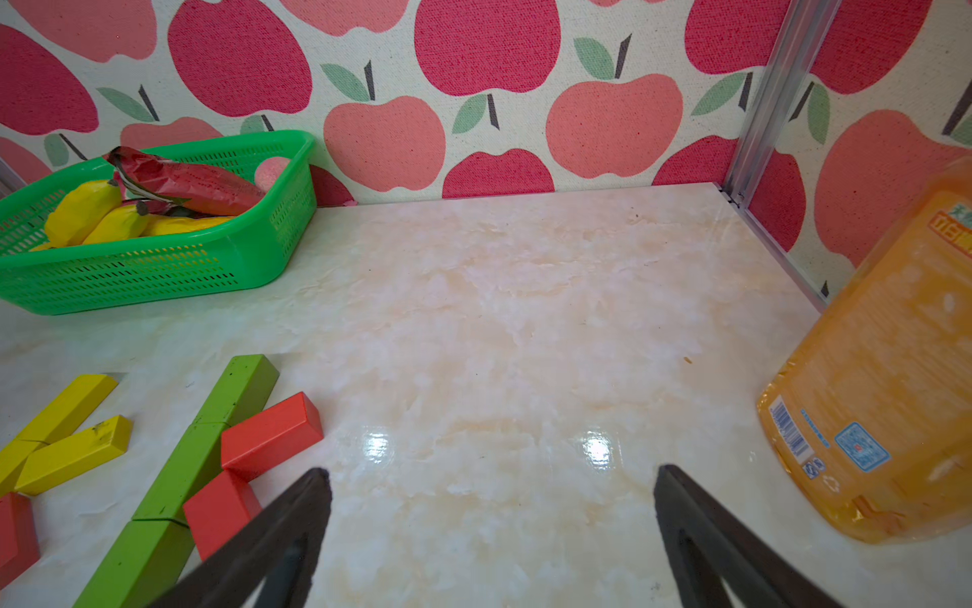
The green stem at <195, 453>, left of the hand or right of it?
Left
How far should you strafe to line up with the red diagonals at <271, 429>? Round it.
17 cm to the left
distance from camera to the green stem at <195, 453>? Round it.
25 cm
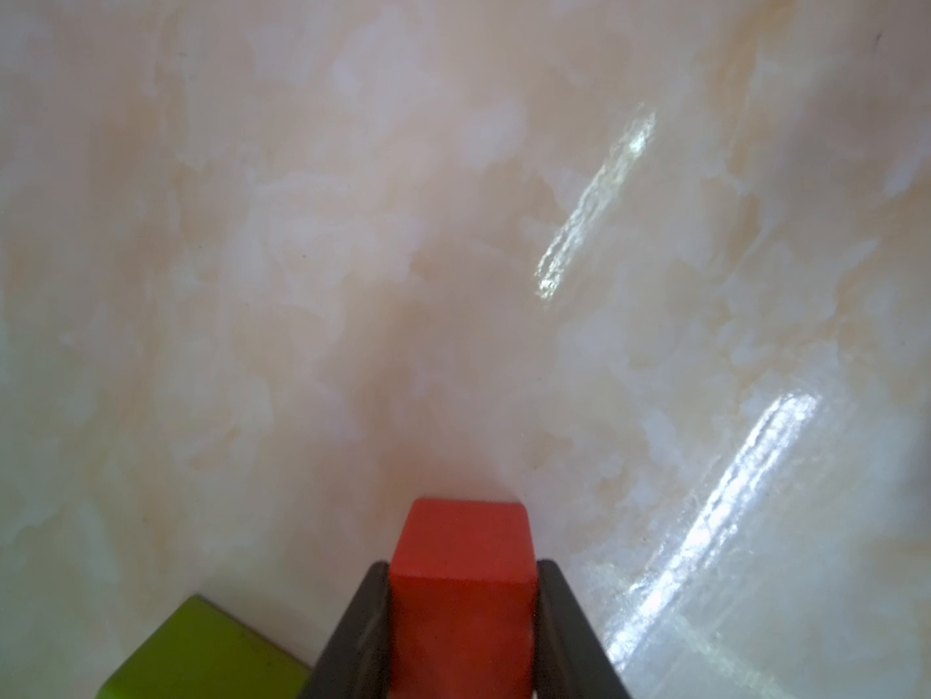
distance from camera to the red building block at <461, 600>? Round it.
8 cm
